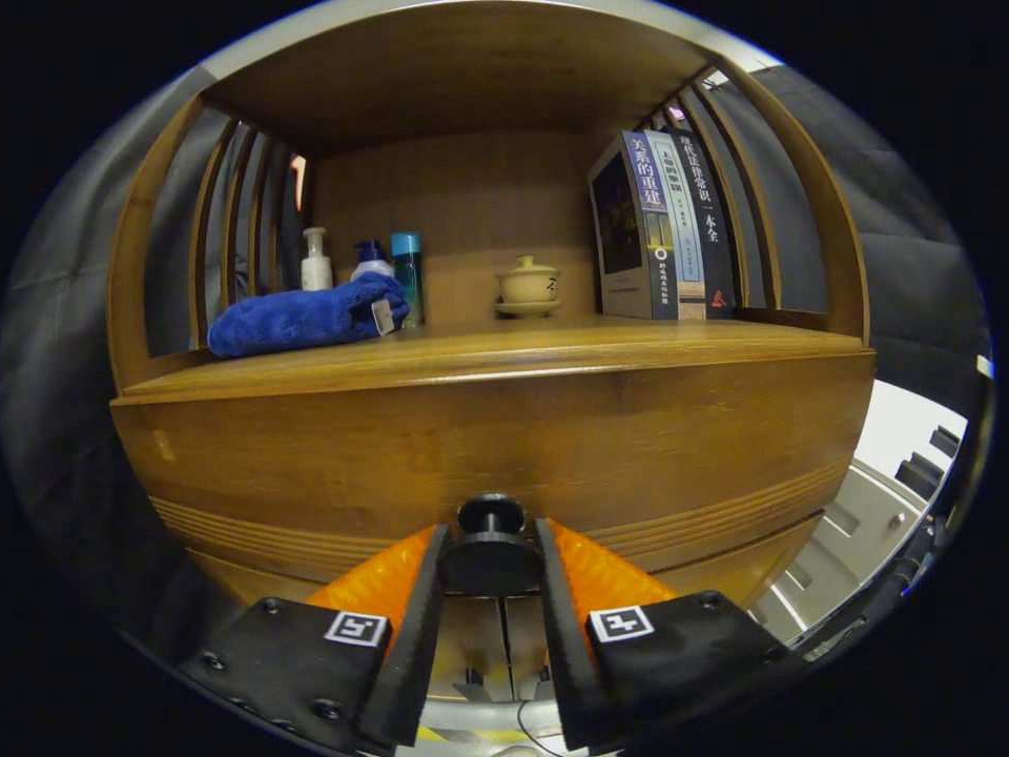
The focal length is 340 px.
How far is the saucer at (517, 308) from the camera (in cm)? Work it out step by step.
Real size ≈ 7.3 cm
Opposite edges: (498, 310), (556, 308)
Size in pixels = √((556 − 498)² + (310 − 308)²) = 58 px
Depth = focal length × real size ÷ size in pixels = 340 × 7.3 ÷ 58 = 42.8 cm
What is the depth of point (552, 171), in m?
0.441
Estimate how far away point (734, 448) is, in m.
0.145
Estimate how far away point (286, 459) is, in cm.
14.5
